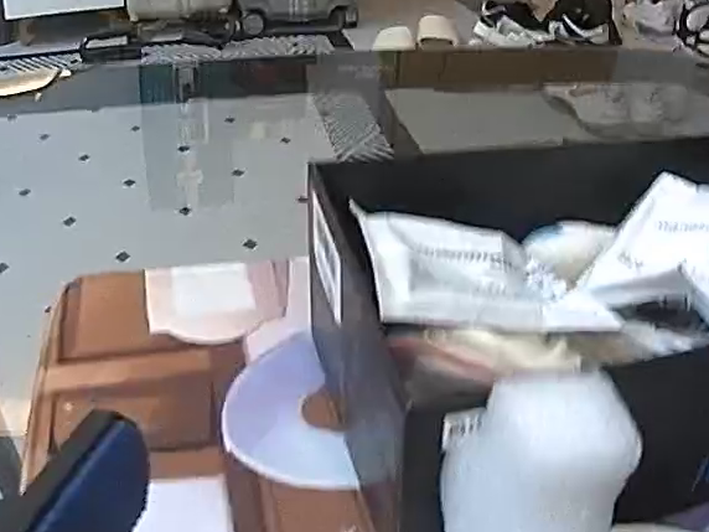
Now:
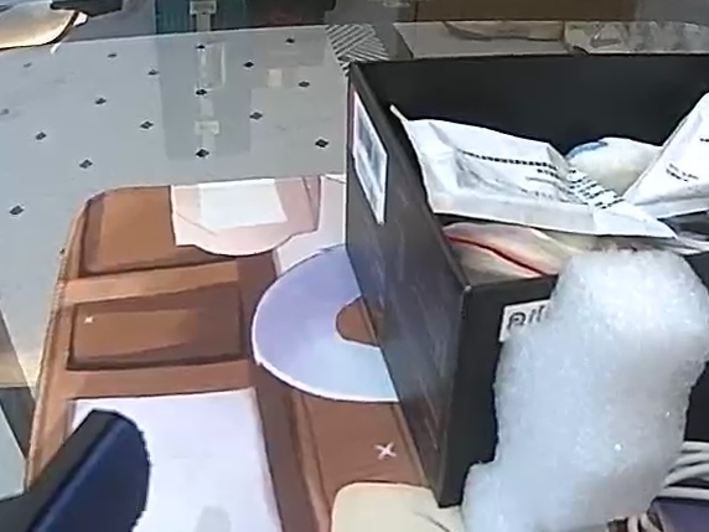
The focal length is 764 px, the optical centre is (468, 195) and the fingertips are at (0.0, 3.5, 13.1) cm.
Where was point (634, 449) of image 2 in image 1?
out of view
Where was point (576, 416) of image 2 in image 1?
[510, 520]
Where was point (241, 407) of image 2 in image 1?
[212, 494]
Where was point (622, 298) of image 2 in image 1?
[545, 422]
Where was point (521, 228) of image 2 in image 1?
[470, 330]
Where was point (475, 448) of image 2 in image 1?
out of view
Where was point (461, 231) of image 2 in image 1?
[408, 340]
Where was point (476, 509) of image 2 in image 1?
out of view
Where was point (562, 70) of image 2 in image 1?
[516, 161]
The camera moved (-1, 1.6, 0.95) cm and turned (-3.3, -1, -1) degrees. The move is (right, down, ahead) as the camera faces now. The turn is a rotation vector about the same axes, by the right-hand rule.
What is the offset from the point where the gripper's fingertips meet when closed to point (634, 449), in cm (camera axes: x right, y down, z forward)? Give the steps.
Match in image 1: out of view, so can't triangulate
Depth by eye ~ 12.6 cm
Right of the camera ~ 2.9 cm
Down from the camera ~ 4.4 cm
From the fingertips = (right, down, depth) - fingertips = (2.9, 4.4, 12.6) - (0.0, 3.5, 13.1) = (2.9, 0.9, -0.5) cm
Would closing now pinch that exact spot? maybe
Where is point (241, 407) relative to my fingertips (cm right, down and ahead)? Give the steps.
Match in image 1: (212, 494)
Lens distortion: too large to triangulate
Depth by eye ~ 20.8 cm
Right of the camera ~ -6.6 cm
Down from the camera ~ 6.1 cm
From the fingertips = (right, down, depth) - fingertips = (-6.6, 6.1, 20.8) - (0.0, 3.5, 13.1) = (-6.6, 2.6, 7.7) cm
Would closing now pinch that exact spot? no
